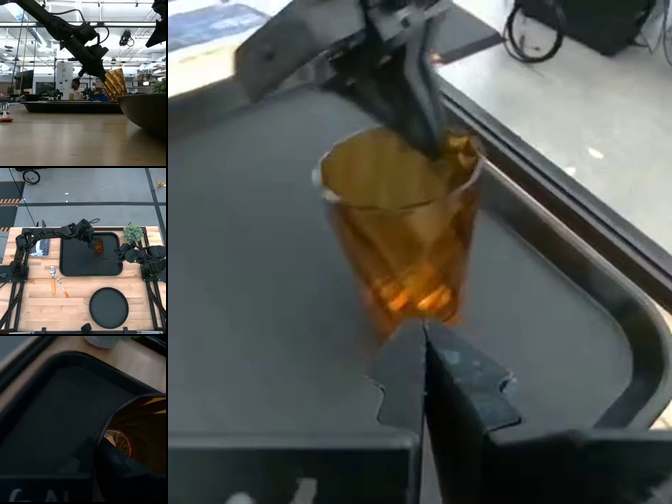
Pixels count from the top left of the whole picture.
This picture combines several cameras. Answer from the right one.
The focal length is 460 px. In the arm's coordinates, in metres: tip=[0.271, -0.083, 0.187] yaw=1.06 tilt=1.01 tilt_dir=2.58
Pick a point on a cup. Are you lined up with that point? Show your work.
Cup: pixel (407, 242)
Spot straight below the gripper: (372, 494)
Error right in the picture: about 0.011 m
Error up in the picture: about 0.108 m
Picture right, in the arm's axes = (cos(yaw), sin(yaw)) = (cos(1.06), sin(1.06)) = (0.489, 0.872)
Picture up, in the arm's axes = (-sin(yaw), cos(yaw)) = (-0.872, 0.489)
Move = error right * picture right + error up * picture up = 0.011 * (0.489, 0.872) + 0.108 * (-0.872, 0.489) = (-0.089, 0.062) m
New position = tip + move = (0.271, -0.083) + (-0.089, 0.062) = (0.182, -0.021) m
Distance to move = sqrt((-0.089)^2 + 0.062^2) = 0.108 m
Lined up (within 0.02 m)? 0.108 >= 0.02, so no
